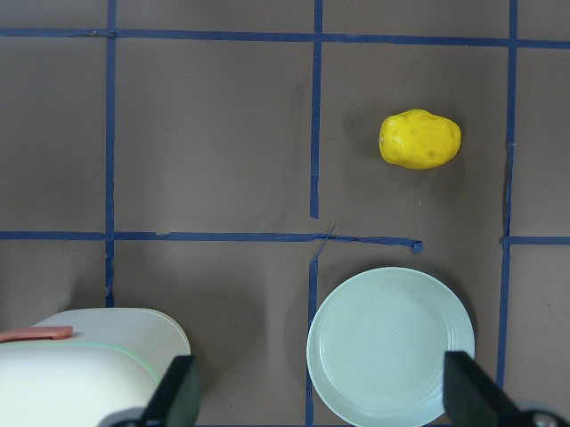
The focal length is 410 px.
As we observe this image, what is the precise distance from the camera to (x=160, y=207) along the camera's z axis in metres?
0.49

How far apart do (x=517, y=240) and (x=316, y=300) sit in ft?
0.85

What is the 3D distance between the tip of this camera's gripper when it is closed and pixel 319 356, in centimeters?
36.0

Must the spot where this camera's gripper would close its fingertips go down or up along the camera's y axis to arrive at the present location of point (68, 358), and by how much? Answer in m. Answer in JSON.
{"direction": "down", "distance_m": 0.060}

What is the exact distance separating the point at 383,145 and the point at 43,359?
1.277 feet

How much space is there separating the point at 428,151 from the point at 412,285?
0.533ft

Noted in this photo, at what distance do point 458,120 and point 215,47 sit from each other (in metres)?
0.30

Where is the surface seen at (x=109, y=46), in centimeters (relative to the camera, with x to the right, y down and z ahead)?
(-21.4, -19.4, 48.5)

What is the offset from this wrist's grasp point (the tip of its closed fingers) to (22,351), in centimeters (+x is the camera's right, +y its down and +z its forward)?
(-23.0, 5.6, 17.6)

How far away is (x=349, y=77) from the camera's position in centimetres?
49.6

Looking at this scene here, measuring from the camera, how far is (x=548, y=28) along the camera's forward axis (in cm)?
50.0

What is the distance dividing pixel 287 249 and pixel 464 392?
0.38 meters

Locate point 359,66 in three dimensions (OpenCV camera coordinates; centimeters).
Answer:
(8.3, -17.4, 49.5)

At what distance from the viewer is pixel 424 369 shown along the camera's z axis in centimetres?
51.0

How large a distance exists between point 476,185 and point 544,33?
204 millimetres

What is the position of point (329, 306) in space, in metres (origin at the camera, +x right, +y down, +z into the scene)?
(0.047, 0.115, 0.496)

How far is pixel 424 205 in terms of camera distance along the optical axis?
1.659 feet

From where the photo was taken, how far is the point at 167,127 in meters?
0.49

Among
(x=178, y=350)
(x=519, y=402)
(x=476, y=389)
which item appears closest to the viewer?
(x=476, y=389)

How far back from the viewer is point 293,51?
0.49m

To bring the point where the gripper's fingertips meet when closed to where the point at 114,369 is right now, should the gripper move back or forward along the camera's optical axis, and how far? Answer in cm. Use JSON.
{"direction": "forward", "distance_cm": 17.3}

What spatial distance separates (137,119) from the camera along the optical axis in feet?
1.60

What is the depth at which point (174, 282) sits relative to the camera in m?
0.50

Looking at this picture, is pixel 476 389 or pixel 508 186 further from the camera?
pixel 508 186

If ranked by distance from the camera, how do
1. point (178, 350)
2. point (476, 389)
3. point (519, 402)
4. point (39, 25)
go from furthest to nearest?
1. point (519, 402)
2. point (39, 25)
3. point (178, 350)
4. point (476, 389)

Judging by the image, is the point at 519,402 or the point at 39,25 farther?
the point at 519,402
